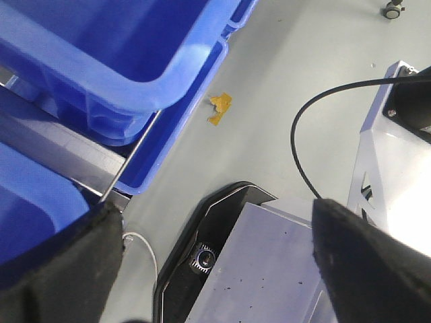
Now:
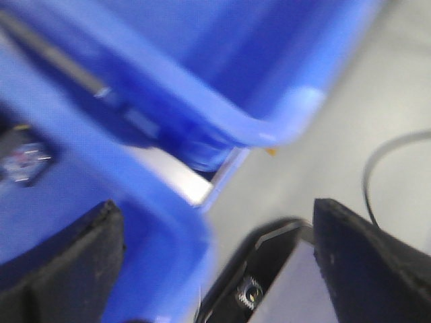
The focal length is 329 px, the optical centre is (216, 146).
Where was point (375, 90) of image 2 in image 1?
[306, 51]
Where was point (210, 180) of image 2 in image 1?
[127, 155]
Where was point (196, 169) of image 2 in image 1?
[111, 146]
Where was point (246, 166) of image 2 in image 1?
[190, 137]
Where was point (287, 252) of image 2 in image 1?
[236, 215]
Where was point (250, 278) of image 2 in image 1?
[202, 244]
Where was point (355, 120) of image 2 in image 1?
[290, 81]
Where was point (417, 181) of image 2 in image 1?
[350, 134]
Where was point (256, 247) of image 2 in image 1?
[206, 216]
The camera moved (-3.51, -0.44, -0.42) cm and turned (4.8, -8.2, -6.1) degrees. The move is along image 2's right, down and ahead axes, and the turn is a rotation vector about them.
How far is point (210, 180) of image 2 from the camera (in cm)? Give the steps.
Match in image 1: (127, 155)
Lens distortion: small
Corrected for the turn = (127, 155) rotated by (-4.8, 8.2, 6.1) degrees = (174, 175)
Shift in x = 174 − 210 = -36 px
Pixels from centre = 174 − 216 = -42 px
Depth = (focal length × move right − pixels from centre × move ahead) ÷ shift = (329 × (-3.51) − (-42) × (-0.42)) ÷ (-36) = (-1154.79 − 17.64) ÷ (-36) = -1172.43 ÷ (-36) = 32.6 cm
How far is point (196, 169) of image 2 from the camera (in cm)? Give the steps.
Match in image 1: (111, 146)
Lens distortion: small
Corrected for the turn = (111, 146) rotated by (-4.8, 8.2, 6.1) degrees = (160, 165)
Shift in x = 160 − 196 = -36 px
Pixels from centre = 160 − 216 = -56 px
Depth = (focal length × move right − pixels from centre × move ahead) ÷ shift = (329 × (-3.51) − (-56) × (-0.42)) ÷ (-36) = (-1154.79 − 23.52) ÷ (-36) = -1178.31 ÷ (-36) = 32.7 cm
